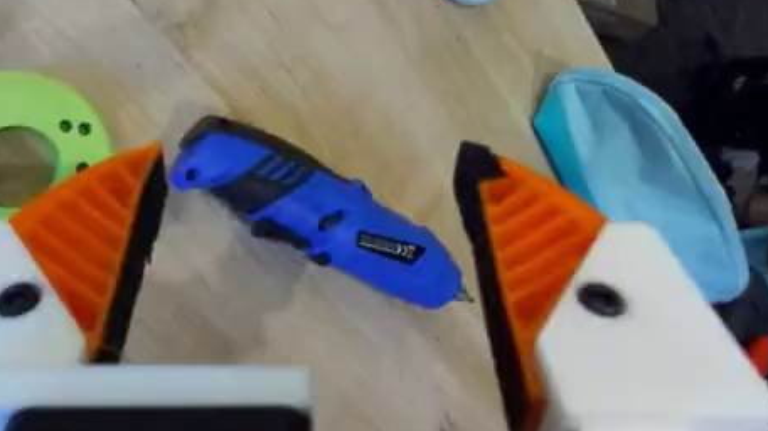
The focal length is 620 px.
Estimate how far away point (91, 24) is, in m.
0.316
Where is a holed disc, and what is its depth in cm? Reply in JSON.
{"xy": [7, 150], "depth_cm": 28.8}
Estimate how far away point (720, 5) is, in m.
2.446
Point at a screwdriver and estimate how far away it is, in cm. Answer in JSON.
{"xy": [317, 214], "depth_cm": 33.7}
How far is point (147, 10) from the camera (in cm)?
33.2
